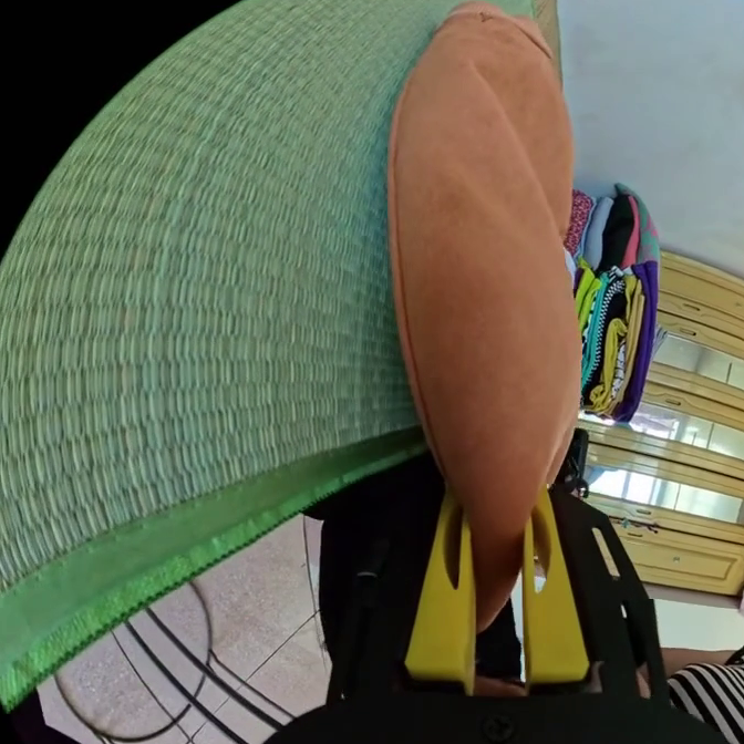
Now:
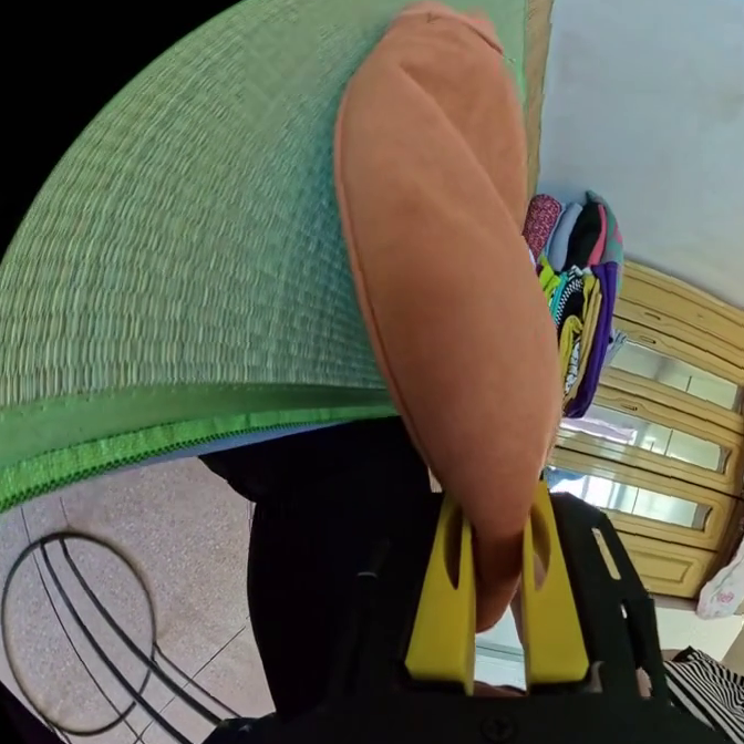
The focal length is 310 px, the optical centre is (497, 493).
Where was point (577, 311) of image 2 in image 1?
[620, 313]
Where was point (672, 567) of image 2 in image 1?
[716, 564]
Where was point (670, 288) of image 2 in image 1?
[705, 275]
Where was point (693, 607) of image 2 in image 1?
[736, 605]
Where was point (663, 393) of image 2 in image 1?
[705, 386]
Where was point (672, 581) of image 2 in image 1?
[716, 579]
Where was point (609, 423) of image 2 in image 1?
[649, 416]
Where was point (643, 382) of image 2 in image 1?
[686, 376]
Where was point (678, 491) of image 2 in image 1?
[721, 486]
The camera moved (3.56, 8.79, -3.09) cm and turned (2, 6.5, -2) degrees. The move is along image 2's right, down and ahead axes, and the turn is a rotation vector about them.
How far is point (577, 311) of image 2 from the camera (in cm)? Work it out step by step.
In image 1: (620, 313)
Lens distortion: too large to triangulate
Depth ≈ 82.2 cm
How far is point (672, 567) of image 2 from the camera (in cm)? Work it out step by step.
In image 1: (716, 564)
Lens distortion: too large to triangulate
Depth ≈ 207.4 cm
